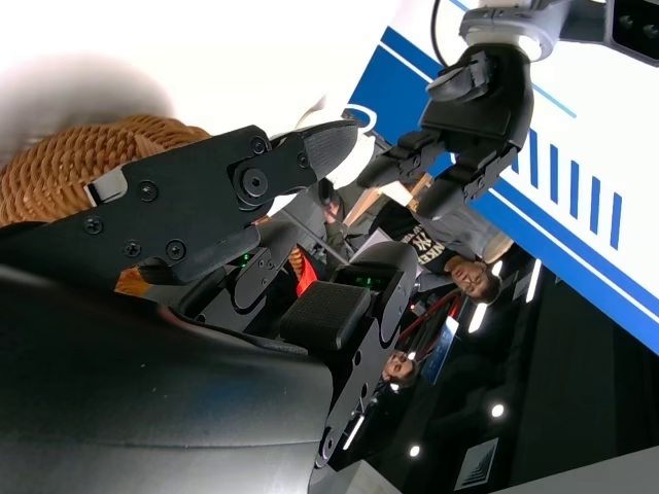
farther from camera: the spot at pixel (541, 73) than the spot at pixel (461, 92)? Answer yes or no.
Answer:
Yes.
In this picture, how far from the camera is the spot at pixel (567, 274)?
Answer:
1.173 m.
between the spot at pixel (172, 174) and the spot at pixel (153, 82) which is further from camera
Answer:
The spot at pixel (153, 82).
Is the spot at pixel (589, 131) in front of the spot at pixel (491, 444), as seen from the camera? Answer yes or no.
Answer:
Yes.
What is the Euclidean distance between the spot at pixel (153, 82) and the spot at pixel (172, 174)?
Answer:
0.291 m.
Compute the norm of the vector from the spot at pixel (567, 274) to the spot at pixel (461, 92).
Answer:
1.074 m.
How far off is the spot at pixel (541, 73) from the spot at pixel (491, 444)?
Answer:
3.177 m.
